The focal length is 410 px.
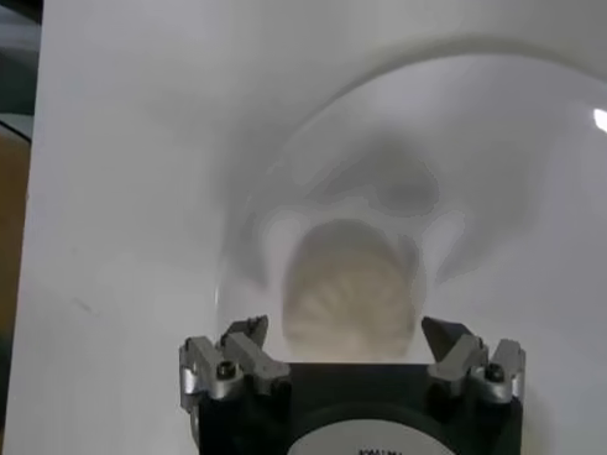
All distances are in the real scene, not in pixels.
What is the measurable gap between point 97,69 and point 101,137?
0.045 m

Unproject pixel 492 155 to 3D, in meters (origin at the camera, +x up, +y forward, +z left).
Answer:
(0.044, 0.243, -0.115)

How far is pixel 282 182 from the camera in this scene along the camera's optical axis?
0.243 metres

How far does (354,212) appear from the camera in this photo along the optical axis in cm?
25.1

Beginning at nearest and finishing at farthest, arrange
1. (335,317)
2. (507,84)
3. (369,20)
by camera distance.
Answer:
(335,317), (507,84), (369,20)

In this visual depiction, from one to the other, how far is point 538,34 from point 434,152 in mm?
102

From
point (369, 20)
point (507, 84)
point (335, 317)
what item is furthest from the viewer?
point (369, 20)

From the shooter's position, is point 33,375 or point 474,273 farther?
point 33,375

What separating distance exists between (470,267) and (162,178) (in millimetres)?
205

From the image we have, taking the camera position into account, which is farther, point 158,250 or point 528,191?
point 158,250

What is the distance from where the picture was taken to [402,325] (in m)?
0.229

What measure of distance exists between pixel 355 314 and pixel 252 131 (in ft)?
0.445

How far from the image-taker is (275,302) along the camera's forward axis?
0.822 ft

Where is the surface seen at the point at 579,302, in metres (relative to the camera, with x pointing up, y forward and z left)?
(-0.046, 0.242, -0.171)

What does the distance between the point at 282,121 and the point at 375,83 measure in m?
0.065

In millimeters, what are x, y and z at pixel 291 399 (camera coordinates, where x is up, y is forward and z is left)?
(-61, 144, 4)

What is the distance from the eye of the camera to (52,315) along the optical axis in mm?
279

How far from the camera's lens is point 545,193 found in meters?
0.242

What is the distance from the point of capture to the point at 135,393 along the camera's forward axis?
27.4 centimetres

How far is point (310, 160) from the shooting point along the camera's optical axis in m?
0.242

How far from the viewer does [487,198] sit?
0.807 ft

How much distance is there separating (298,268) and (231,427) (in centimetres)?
12.1

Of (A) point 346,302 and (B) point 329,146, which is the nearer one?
(A) point 346,302
